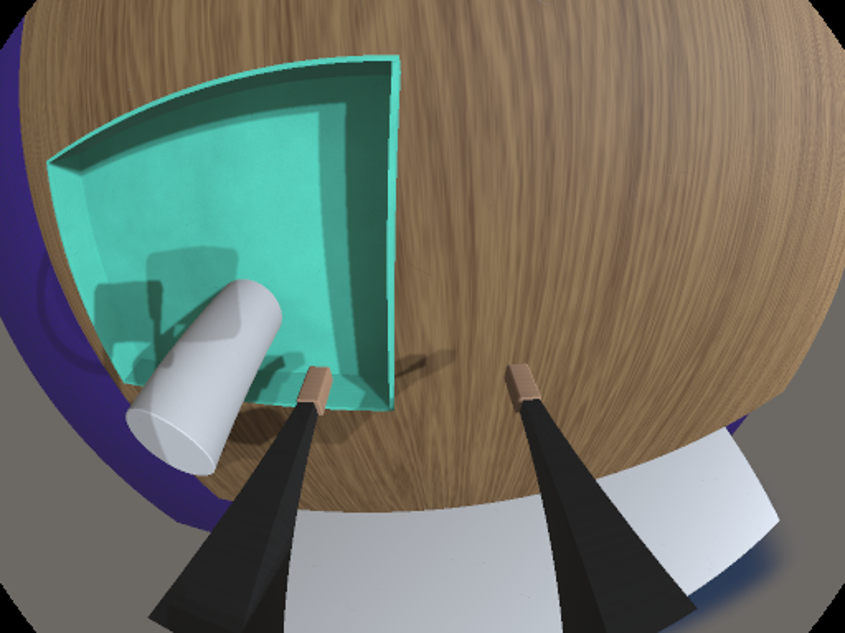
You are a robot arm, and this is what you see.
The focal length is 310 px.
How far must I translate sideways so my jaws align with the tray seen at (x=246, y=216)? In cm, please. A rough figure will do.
Left 8cm
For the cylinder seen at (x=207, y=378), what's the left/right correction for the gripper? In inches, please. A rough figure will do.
Left 3in
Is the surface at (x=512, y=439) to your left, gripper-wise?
Nope
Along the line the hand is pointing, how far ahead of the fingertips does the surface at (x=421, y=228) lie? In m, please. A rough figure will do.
0.03m
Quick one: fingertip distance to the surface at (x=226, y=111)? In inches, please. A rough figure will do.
6in
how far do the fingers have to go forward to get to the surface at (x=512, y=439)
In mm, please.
39mm
